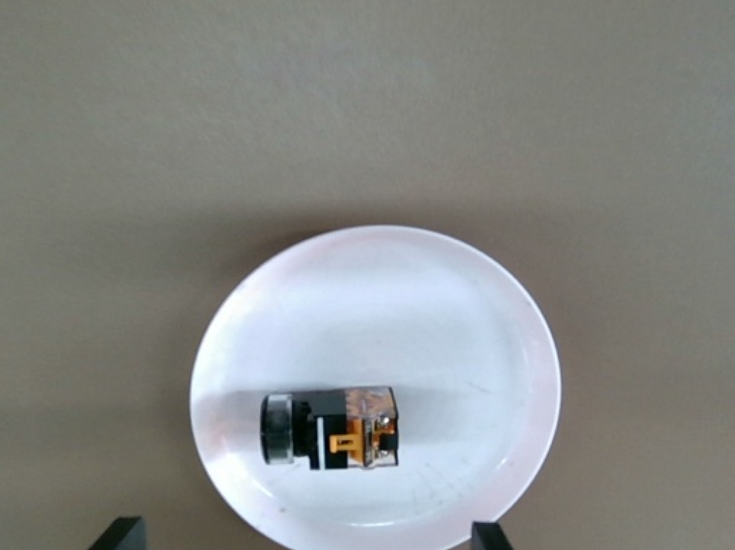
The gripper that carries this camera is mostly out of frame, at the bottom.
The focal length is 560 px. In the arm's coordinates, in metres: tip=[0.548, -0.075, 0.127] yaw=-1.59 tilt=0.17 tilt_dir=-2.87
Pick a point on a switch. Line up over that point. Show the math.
Switch: at (333, 430)
Spot straight below the gripper: (313, 393)
Offset right in the picture ≈ 0.009 m
Offset up in the picture ≈ -0.012 m
Picture right, in the arm's axes = (cos(yaw), sin(yaw)) = (cos(-1.59), sin(-1.59)) = (-0.019, -1.000)
Picture up, in the arm's axes = (-sin(yaw), cos(yaw)) = (1.000, -0.019)
Move = offset right × picture right + offset up × picture up = 0.009 × (-0.019, -1.000) + (-0.012) × (1.000, -0.019) = (-0.012, -0.009) m
New position = tip + move = (0.548, -0.075) + (-0.012, -0.009) = (0.536, -0.084) m
Length of the move = √((-0.012)² + (-0.009)²) = 0.015 m
Lined up already (within 0.02 m)? 0.015 < 0.02, so yes
